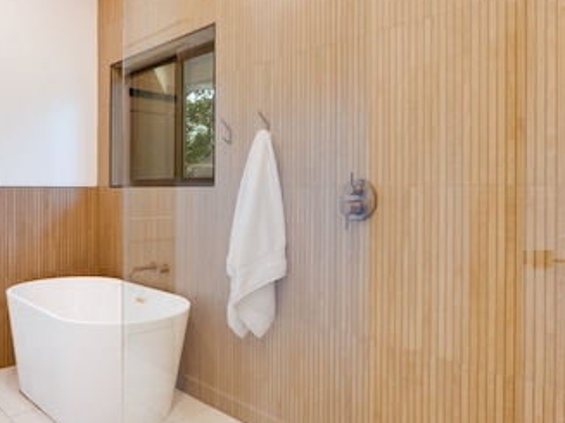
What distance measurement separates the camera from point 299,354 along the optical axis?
207 cm

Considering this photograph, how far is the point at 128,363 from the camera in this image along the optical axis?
2.15 metres

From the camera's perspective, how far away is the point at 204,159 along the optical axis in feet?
7.44

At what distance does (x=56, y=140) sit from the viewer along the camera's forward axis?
3117 mm

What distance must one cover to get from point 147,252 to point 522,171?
65.5 inches

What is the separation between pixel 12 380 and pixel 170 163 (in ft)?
5.49

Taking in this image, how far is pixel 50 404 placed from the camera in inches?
90.8

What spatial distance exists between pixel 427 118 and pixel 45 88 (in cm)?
258

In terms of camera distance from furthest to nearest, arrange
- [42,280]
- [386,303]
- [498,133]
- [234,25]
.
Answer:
[42,280] > [234,25] > [386,303] > [498,133]

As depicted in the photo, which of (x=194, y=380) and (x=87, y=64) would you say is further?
(x=87, y=64)

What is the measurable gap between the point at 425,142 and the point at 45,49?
105 inches

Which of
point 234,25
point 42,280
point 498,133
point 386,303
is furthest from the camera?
point 42,280

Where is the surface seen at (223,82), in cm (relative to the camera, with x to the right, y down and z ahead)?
(-29, -62, 222)

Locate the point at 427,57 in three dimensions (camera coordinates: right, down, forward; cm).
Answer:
(47, -51, 162)

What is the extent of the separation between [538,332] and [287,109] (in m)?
1.19

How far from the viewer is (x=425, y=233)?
65.7 inches

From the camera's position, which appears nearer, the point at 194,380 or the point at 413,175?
the point at 413,175

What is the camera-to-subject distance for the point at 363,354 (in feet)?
6.11

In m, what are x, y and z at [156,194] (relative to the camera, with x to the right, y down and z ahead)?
(-0.65, -0.09, 2.37)

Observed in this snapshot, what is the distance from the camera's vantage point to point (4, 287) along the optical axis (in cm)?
287

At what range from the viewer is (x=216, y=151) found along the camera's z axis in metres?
2.24

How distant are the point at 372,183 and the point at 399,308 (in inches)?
17.7

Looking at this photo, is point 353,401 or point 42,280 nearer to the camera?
point 353,401
